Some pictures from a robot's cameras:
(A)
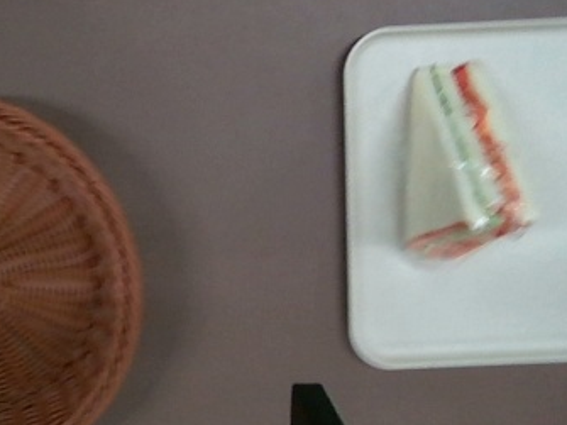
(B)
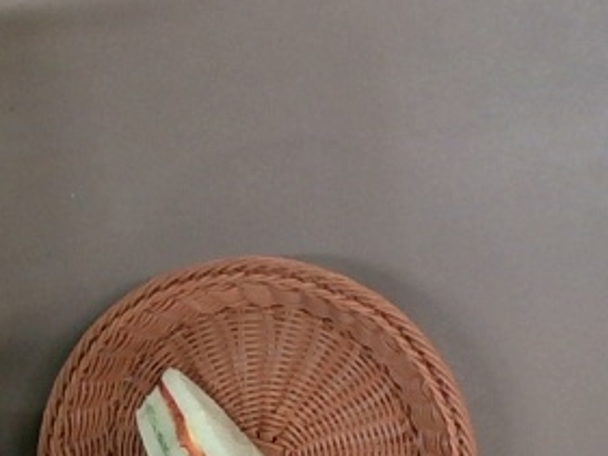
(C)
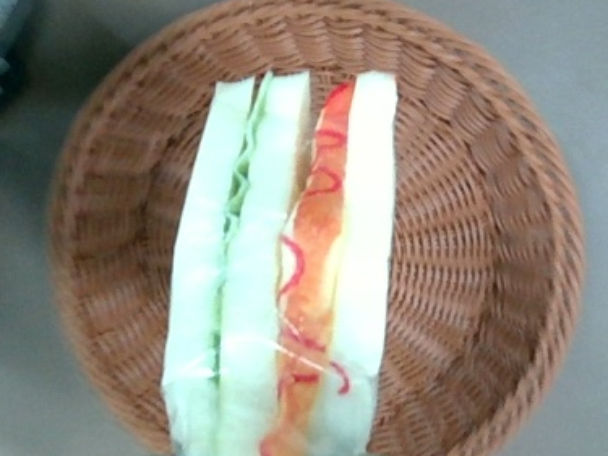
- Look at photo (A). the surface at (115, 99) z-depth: 492 millimetres
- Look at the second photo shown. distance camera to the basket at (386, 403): 579 millimetres
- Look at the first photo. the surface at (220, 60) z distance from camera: 497 millimetres
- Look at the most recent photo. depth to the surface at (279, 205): 138 millimetres
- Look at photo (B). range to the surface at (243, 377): 583 millimetres
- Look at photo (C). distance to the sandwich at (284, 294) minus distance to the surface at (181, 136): -252 millimetres
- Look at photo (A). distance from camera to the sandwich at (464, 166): 452 millimetres
